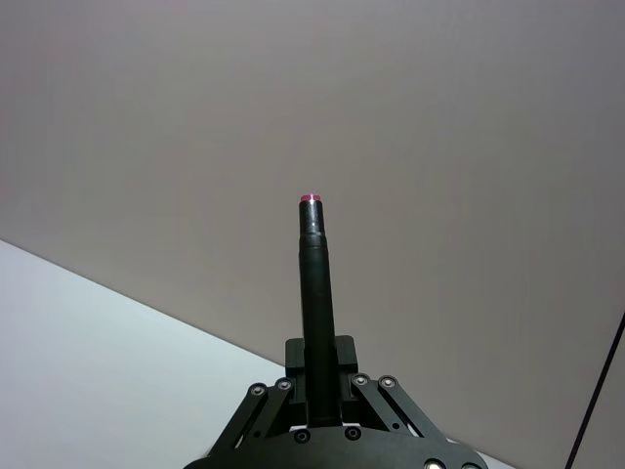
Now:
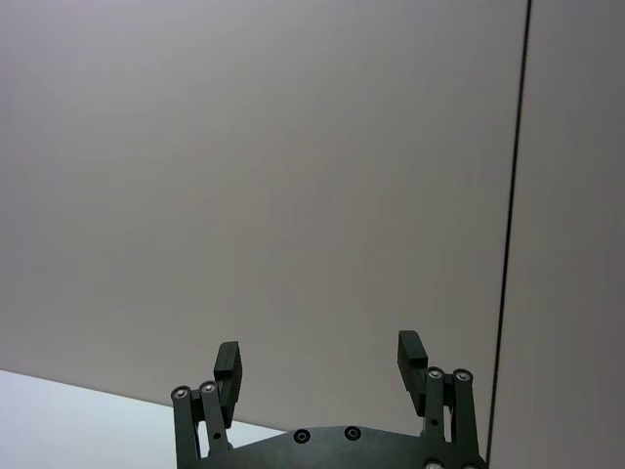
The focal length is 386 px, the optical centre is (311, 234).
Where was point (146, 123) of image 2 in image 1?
[250, 29]
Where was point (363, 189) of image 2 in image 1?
[486, 133]
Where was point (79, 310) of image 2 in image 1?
[141, 220]
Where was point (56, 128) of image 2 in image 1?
[154, 25]
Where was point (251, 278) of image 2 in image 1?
[330, 216]
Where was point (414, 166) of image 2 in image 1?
[558, 114]
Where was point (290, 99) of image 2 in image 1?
[421, 18]
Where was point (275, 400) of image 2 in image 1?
hidden
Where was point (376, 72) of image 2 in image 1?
out of view
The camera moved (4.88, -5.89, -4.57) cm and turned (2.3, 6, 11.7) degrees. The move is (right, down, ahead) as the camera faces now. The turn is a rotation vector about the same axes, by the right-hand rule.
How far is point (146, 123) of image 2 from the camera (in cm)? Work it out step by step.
Same point in image 1: (250, 29)
Lens distortion: small
Corrected for the turn = (250, 29) rotated by (-2.3, -6, -11.7) degrees = (170, 64)
Parallax in y = 64 - 123 = -59 px
Pixels from centre = 64 - 234 = -170 px
Depth = (focal length * move down - pixels from centre * move ahead) / parallax = (386 * (-5.89) - (-170) * (-4.57)) / (-59) = (-2273.54 - 776.9) / (-59) = -3050.44 / (-59) = 51.7 cm
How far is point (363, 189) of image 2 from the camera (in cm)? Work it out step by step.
Same point in image 1: (486, 133)
Lens distortion: small
Corrected for the turn = (486, 133) rotated by (-2.3, -6, -11.7) degrees = (417, 125)
Parallax in y = 125 - 189 = -64 px
Pixels from centre = 125 - 234 = -109 px
Depth = (focal length * move down - pixels from centre * move ahead) / parallax = (386 * (-5.89) - (-109) * (-4.57)) / (-64) = (-2273.54 - 498.13) / (-64) = -2771.67 / (-64) = 43.3 cm
